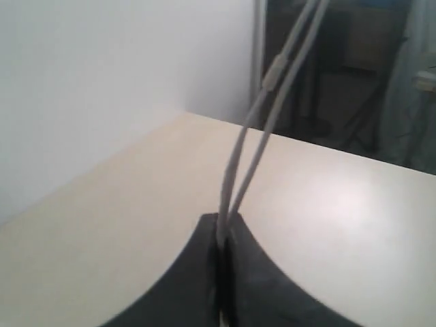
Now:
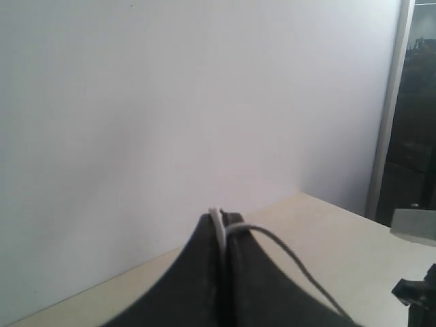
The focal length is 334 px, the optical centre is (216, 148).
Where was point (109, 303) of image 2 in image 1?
out of view
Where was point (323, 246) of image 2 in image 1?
[215, 165]
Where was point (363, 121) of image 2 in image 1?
[241, 30]
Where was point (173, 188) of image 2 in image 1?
[13, 124]
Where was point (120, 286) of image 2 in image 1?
out of view
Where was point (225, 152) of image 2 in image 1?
[85, 69]
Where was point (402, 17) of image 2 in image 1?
out of view
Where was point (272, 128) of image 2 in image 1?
[143, 36]
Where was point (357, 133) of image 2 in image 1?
[236, 44]
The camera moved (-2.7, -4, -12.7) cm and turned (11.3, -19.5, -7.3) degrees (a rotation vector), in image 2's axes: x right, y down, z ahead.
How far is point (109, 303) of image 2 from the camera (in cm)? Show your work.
Match in image 1: out of view, so can't triangulate
Depth by eye ≈ 64.3 cm
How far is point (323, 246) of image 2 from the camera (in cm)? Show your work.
Match in image 1: (215, 165)
Lens distortion: small
With the camera's turn undone = (215, 165) rotated by (-11.3, 19.5, 7.3) degrees = (328, 244)
Disparity in x = 328 - 323 = 5 px, too small to triangulate
Depth by eye ≈ 81.5 cm
